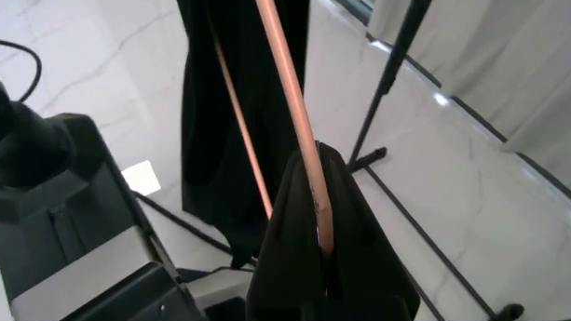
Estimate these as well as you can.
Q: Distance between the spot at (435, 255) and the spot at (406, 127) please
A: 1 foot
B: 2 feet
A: B
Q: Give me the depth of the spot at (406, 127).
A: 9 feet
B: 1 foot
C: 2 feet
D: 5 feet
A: D
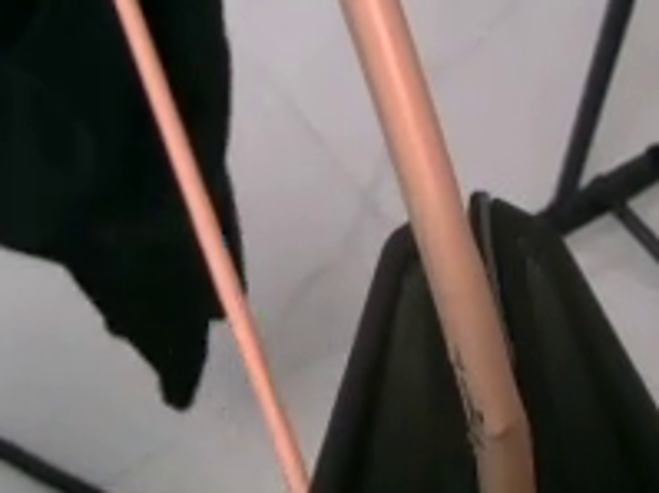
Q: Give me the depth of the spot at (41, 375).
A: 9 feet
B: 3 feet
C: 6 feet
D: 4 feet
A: D
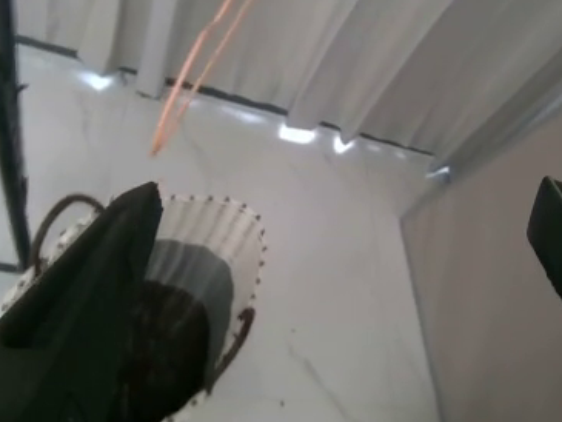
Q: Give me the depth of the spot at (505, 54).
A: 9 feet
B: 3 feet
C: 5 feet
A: C
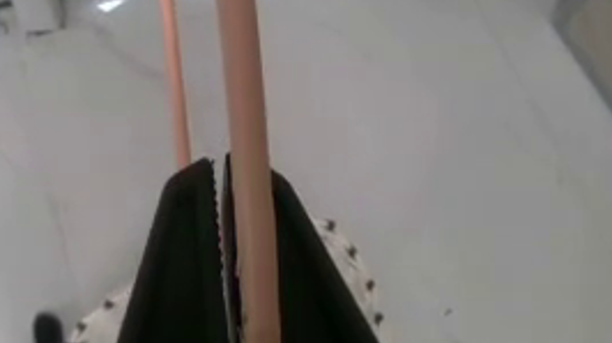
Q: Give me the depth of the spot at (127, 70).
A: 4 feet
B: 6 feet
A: A
